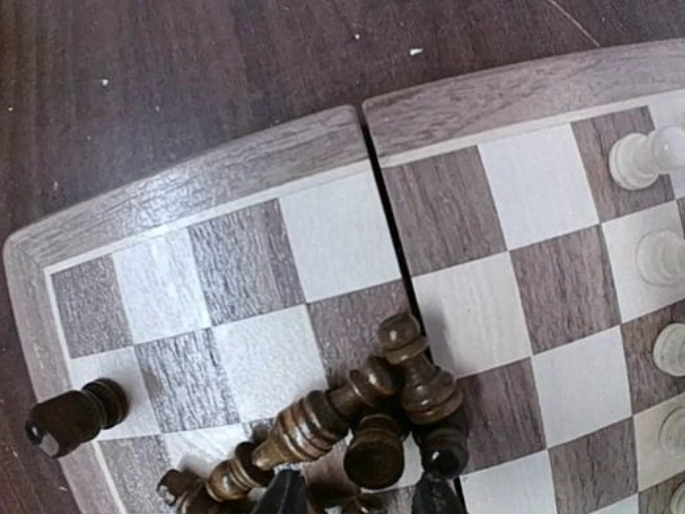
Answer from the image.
(1) In this picture, how far from the camera is the spot at <648, 417>?
Solution: About 11.2 centimeters
(2) How far into the scene is the spot at <13, 281>, counting from the camera?
Solution: About 13.8 centimeters
(3) Give me the depth of the spot at <548, 205>.
Solution: About 11.5 centimeters
(4) Estimate depth: the spot at <117, 300>.
Solution: About 13.2 centimeters
